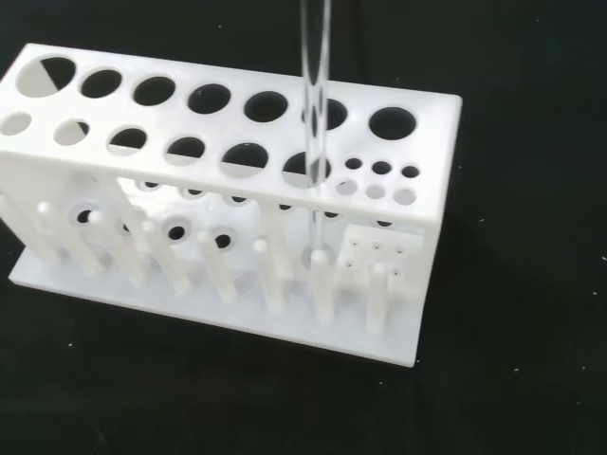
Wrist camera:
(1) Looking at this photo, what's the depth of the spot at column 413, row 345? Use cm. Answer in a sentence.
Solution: The image puts the spot at column 413, row 345 at a depth of 29.1 centimetres.
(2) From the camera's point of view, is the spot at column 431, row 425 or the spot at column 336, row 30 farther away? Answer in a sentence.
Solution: Comparing the spot at column 431, row 425 and the spot at column 336, row 30, the more distant object is the spot at column 336, row 30.
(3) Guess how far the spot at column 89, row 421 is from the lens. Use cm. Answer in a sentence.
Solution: The camera is separated from the spot at column 89, row 421 by 28.9 centimetres.
